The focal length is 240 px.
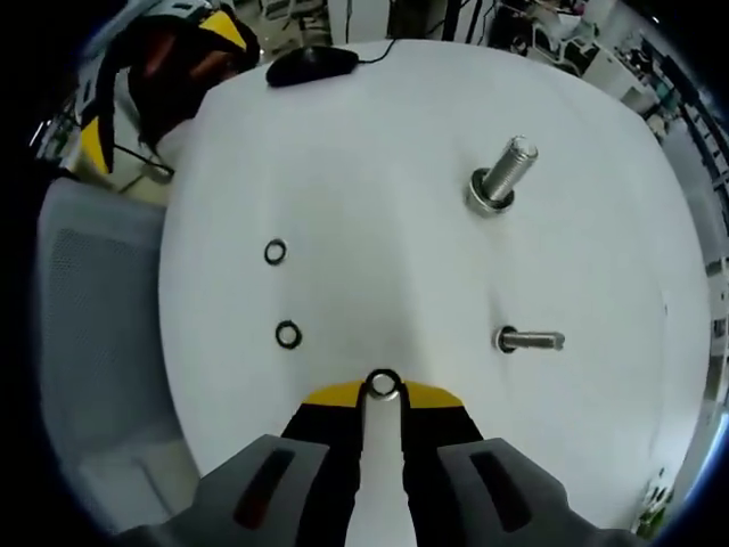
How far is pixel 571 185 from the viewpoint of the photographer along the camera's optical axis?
16.6 centimetres

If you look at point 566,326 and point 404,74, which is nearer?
point 566,326

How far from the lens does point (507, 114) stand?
0.185 m

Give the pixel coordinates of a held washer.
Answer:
(384, 384)

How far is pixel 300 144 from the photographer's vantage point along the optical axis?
17.8 centimetres

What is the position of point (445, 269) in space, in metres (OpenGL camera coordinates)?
(0.047, 0.006, -0.152)

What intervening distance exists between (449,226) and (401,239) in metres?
0.035

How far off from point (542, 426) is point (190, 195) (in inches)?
14.37

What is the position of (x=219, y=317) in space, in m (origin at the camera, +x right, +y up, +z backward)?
(-0.112, -0.028, -0.150)

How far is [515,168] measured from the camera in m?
0.109

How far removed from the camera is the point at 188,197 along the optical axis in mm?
175

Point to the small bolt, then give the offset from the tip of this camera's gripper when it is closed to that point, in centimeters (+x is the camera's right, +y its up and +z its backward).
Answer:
[526, 337], offset (8.0, 2.9, 1.5)

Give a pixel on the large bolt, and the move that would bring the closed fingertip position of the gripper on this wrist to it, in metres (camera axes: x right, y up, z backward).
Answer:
[498,181], offset (0.073, 0.121, -0.001)

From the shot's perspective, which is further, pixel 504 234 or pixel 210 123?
pixel 210 123

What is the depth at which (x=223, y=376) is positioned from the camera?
0.141 metres

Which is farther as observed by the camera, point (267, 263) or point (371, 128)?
point (371, 128)

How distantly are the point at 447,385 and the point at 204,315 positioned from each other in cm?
18.0

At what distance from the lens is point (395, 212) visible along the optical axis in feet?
0.529

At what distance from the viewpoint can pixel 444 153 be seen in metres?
0.172

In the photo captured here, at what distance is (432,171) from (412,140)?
35mm
